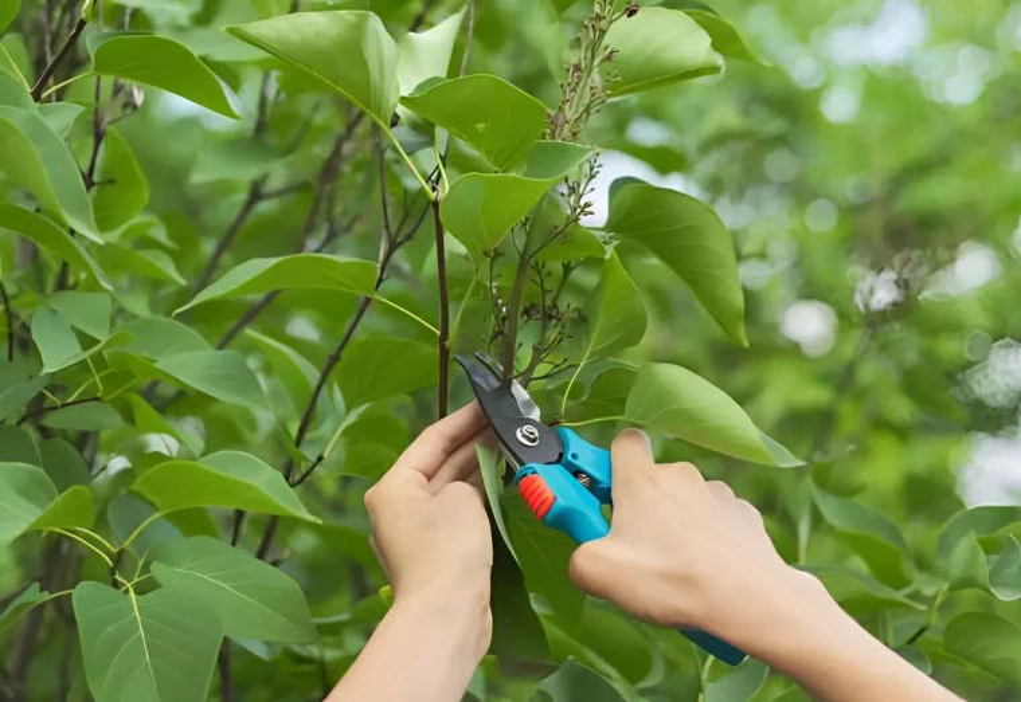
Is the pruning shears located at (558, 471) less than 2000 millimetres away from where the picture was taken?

Yes.

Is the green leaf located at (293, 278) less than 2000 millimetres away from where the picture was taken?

Yes.

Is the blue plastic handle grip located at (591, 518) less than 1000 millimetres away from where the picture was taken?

Yes.

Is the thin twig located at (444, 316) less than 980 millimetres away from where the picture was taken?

Yes.

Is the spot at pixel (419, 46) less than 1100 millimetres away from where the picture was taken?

Yes.

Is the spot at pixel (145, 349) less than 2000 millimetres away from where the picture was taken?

Yes.

